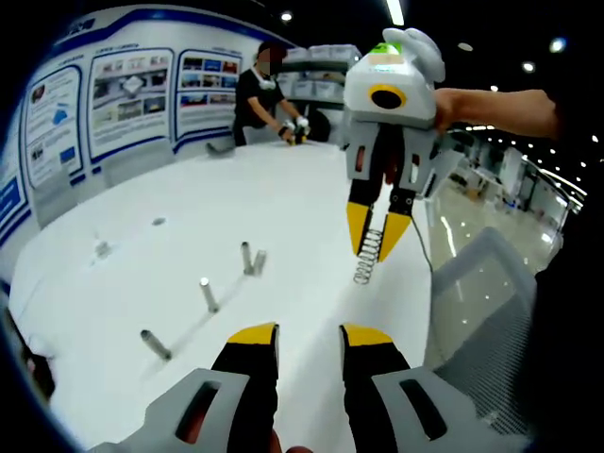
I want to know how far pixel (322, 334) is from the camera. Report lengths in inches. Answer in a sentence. Pixel (322, 334) lies at roughly 9.1 inches from the camera.
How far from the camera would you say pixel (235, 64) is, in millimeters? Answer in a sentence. Seen from the camera, pixel (235, 64) lies at a depth of 1810 millimeters.
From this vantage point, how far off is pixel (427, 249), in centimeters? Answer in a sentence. From the lens, pixel (427, 249) is about 41.7 centimeters away.
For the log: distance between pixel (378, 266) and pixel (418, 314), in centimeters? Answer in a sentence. The distance from pixel (378, 266) to pixel (418, 314) is 12.1 centimeters.
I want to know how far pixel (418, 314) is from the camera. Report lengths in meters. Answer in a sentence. Measured from the camera, pixel (418, 314) is 0.260 meters away.
